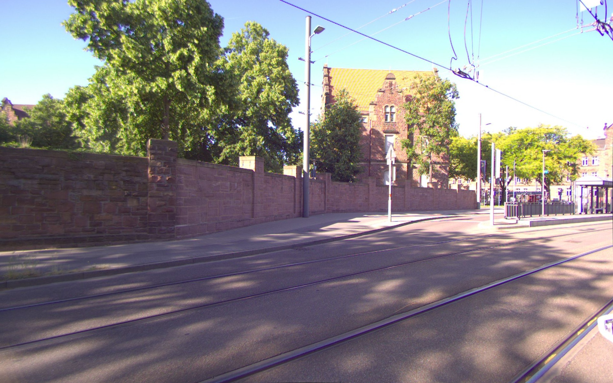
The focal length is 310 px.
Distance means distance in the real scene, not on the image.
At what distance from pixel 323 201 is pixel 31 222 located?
51.2 feet

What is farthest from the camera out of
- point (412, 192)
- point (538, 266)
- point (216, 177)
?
point (412, 192)

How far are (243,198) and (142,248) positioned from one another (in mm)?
5150

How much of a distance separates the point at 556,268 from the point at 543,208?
20892 millimetres

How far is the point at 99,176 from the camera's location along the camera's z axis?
26.8ft

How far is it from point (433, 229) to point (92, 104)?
1608 centimetres

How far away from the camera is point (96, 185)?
815 centimetres

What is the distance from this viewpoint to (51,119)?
60932 millimetres

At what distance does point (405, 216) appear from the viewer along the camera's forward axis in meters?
18.8

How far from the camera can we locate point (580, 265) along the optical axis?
6959 mm

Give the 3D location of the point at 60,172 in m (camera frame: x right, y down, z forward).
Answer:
(-6.13, -0.51, 7.75)

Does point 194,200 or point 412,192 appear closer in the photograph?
point 194,200

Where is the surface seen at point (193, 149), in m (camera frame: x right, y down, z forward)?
(-13.05, -4.85, 35.67)

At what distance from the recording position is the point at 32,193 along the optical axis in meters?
7.47

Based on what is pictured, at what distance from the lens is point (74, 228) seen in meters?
7.89

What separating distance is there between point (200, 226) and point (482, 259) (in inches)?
316

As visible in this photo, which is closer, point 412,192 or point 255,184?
point 255,184

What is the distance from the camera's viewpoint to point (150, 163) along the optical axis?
343 inches

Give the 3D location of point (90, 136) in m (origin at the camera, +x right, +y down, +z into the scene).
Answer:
(-10.07, -2.54, 14.52)

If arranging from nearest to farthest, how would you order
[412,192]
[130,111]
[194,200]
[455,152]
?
[194,200] < [130,111] < [412,192] < [455,152]

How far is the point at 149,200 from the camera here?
8.75 meters

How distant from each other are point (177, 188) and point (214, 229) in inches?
80.4
